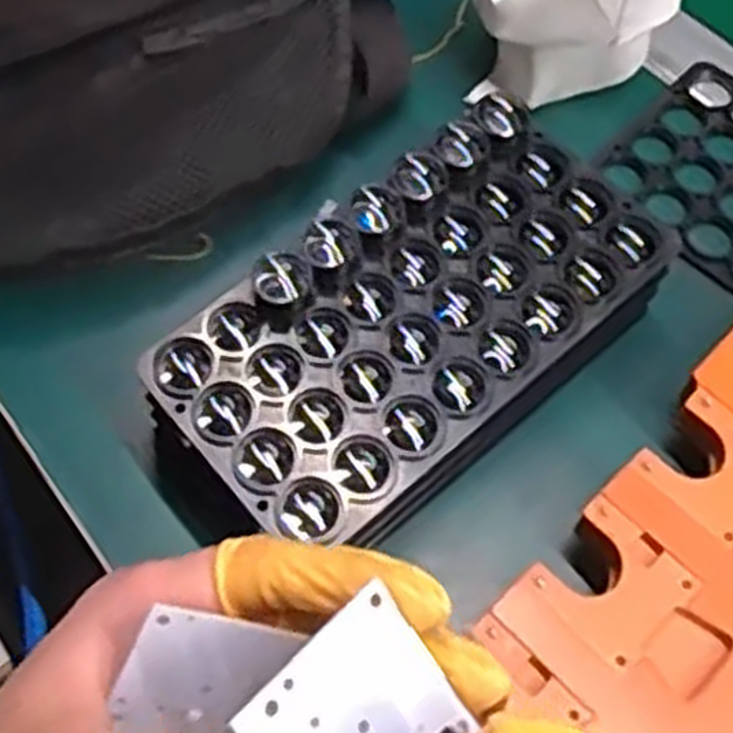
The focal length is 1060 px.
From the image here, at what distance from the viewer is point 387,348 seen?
40.2 centimetres

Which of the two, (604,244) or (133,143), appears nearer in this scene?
(604,244)

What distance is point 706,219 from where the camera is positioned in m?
0.488

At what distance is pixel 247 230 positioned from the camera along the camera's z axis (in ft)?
1.547

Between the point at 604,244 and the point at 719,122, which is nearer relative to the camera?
the point at 604,244

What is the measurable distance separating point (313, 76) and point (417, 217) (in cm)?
11.5

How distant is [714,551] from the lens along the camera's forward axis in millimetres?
395

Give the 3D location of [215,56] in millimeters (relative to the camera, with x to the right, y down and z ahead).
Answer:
(-72, -147, 482)

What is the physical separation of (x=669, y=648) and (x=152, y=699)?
187 mm

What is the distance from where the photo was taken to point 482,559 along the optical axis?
16.91 inches

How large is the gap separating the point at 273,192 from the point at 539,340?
0.466 feet

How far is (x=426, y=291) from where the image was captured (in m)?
0.412

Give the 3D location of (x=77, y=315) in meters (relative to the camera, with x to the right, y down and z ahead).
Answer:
(-0.127, -0.023, 0.455)

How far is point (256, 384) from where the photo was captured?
38.9 centimetres

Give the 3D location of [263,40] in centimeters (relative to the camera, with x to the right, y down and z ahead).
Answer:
(-4.9, -15.6, 48.6)

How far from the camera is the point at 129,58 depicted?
0.483 meters

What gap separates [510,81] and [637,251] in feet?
0.420

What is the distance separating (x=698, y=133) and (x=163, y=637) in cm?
36.7

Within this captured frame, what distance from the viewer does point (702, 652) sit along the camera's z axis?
38.1 cm

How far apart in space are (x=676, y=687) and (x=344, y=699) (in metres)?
0.167
